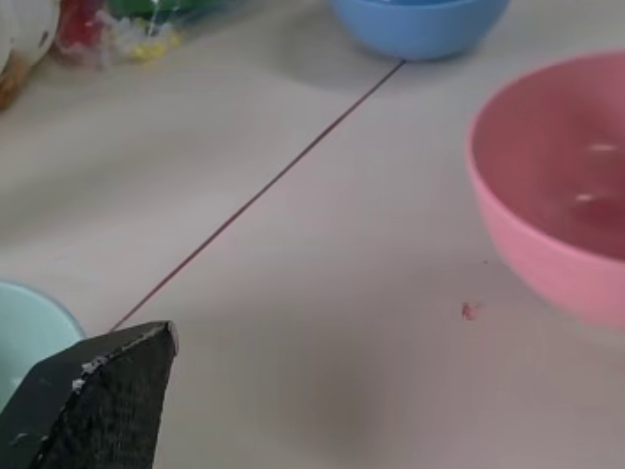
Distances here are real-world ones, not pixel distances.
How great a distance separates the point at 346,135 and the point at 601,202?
14.5 centimetres

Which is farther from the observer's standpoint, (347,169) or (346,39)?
(346,39)

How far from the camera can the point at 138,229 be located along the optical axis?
1.143 ft

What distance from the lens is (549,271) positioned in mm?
238

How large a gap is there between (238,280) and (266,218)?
0.141 feet

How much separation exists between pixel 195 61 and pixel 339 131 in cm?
11.9

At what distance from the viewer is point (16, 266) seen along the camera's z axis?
1.103ft

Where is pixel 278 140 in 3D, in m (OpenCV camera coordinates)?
(-0.018, -0.051, 0.396)

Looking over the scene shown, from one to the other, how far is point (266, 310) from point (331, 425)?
6.5cm

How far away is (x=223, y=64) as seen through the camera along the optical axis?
45.4 cm

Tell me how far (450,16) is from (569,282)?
20.9 centimetres

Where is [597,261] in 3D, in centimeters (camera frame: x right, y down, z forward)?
(8.9, 0.8, 21.4)

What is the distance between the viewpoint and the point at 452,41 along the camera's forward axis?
16.16 inches

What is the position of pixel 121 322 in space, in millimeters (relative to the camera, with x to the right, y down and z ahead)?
(-82, 39, 303)

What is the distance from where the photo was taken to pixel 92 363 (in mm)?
75

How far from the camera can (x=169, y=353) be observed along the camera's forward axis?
9.8 cm

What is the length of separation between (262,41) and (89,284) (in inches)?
8.75

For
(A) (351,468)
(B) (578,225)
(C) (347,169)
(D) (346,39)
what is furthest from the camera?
(D) (346,39)

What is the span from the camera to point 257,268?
0.323m

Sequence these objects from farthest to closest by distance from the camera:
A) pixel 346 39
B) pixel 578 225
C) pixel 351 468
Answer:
pixel 346 39 → pixel 578 225 → pixel 351 468

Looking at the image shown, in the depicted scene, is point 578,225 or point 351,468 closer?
point 351,468

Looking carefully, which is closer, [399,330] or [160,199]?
[399,330]

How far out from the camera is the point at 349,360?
279 millimetres
